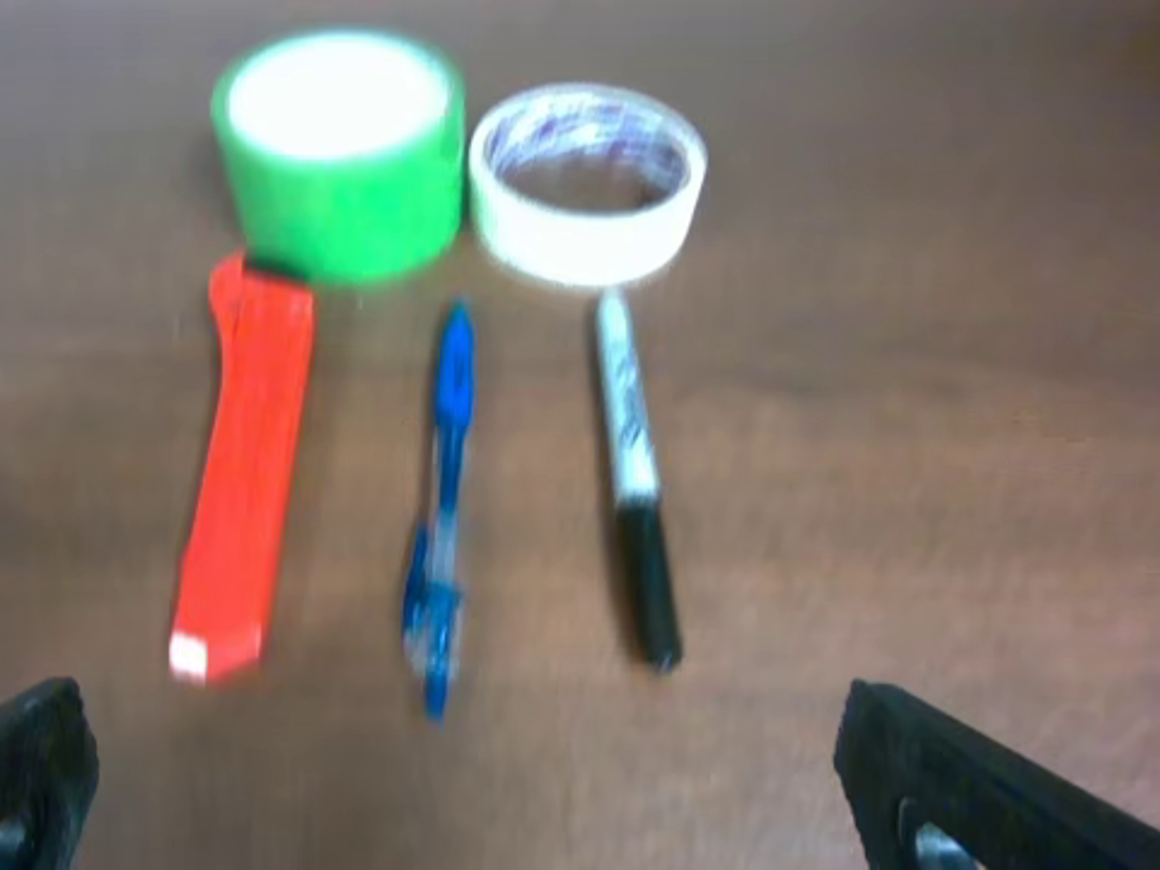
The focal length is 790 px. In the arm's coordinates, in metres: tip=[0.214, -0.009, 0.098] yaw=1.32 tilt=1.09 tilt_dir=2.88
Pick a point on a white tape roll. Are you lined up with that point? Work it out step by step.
White tape roll: at (583, 250)
Spot straight below the gripper: below the picture
Offset right in the picture ~ 0.041 m
Offset up in the picture ~ 0.197 m
Picture right, in the arm's axes = (cos(yaw), sin(yaw)) = (cos(1.32), sin(1.32)) = (0.248, 0.969)
Picture up, in the arm's axes = (-sin(yaw), cos(yaw)) = (-0.969, 0.248)
Move = offset right * picture right + offset up * picture up = 0.041 * (0.248, 0.969) + 0.197 * (-0.969, 0.248) = (-0.181, 0.089) m
New position = tip + move = (0.214, -0.009) + (-0.181, 0.089) = (0.033, 0.080) m
Distance to move = sqrt((-0.181)**2 + 0.089**2) = 0.202 m
Lined up (within 0.02 m)? 0.202 >= 0.02, so no
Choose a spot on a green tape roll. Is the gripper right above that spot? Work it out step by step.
Green tape roll: at (337, 107)
Spot straight below the gripper: below the picture
Offset right in the picture ~ -0.054 m
Offset up in the picture ~ 0.263 m
Picture right, in the arm's axes = (cos(yaw), sin(yaw)) = (cos(1.32), sin(1.32)) = (0.248, 0.969)
Picture up, in the arm's axes = (-sin(yaw), cos(yaw)) = (-0.969, 0.248)
Move = offset right * picture right + offset up * picture up = -0.054 * (0.248, 0.969) + 0.263 * (-0.969, 0.248) = (-0.268, 0.013) m
New position = tip + move = (0.214, -0.009) + (-0.268, 0.013) = (-0.054, 0.004) m
Distance to move = sqrt((-0.268)**2 + 0.013**2) = 0.268 m
Lined up (within 0.02 m)? 0.268 >= 0.02, so no
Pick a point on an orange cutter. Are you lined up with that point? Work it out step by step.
Orange cutter: at (262, 303)
Spot straight below the gripper: below the picture
Offset right in the picture ~ -0.070 m
Offset up in the picture ~ 0.167 m
Picture right, in the arm's axes = (cos(yaw), sin(yaw)) = (cos(1.32), sin(1.32)) = (0.248, 0.969)
Picture up, in the arm's axes = (-sin(yaw), cos(yaw)) = (-0.969, 0.248)
Move = offset right * picture right + offset up * picture up = -0.070 * (0.248, 0.969) + 0.167 * (-0.969, 0.248) = (-0.179, -0.026) m
New position = tip + move = (0.214, -0.009) + (-0.179, -0.026) = (0.035, -0.035) m
Distance to move = sqrt((-0.179)**2 + (-0.026)**2) = 0.181 m
Lined up (within 0.02 m)? 0.181 >= 0.02, so no
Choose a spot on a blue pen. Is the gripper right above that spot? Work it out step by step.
Blue pen: at (433, 593)
Spot straight below the gripper: below the picture
Offset right in the picture ~ -0.009 m
Offset up in the picture ~ 0.066 m
Picture right, in the arm's axes = (cos(yaw), sin(yaw)) = (cos(1.32), sin(1.32)) = (0.248, 0.969)
Picture up, in the arm's axes = (-sin(yaw), cos(yaw)) = (-0.969, 0.248)
Move = offset right * picture right + offset up * picture up = -0.009 * (0.248, 0.969) + 0.066 * (-0.969, 0.248) = (-0.066, 0.008) m
New position = tip + move = (0.214, -0.009) + (-0.066, 0.008) = (0.148, -0.001) m
Distance to move = sqrt((-0.066)**2 + 0.008**2) = 0.066 m
Lined up (within 0.02 m)? 0.066 >= 0.02, so no
